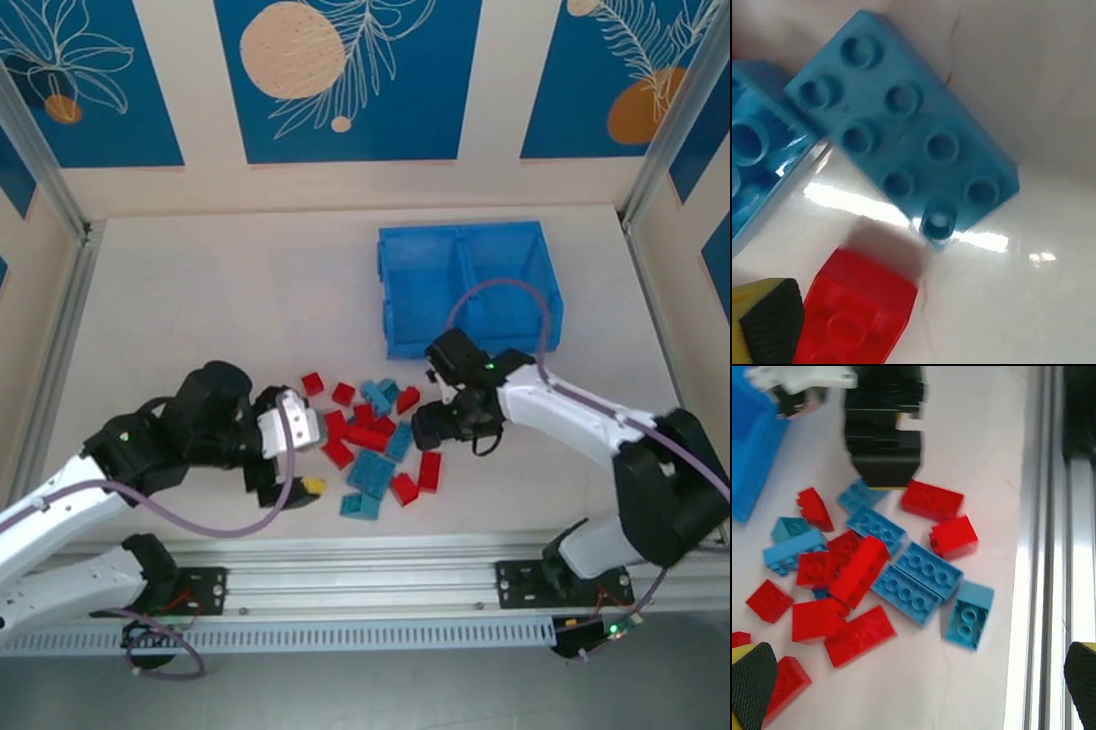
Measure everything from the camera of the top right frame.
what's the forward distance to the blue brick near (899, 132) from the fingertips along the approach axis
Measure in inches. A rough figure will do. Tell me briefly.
Something like 1 inch.
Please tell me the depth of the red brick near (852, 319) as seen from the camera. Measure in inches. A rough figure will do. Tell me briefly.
5 inches, roughly.
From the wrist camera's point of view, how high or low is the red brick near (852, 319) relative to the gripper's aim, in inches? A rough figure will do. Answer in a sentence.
That's 1 inch down, gripper frame.
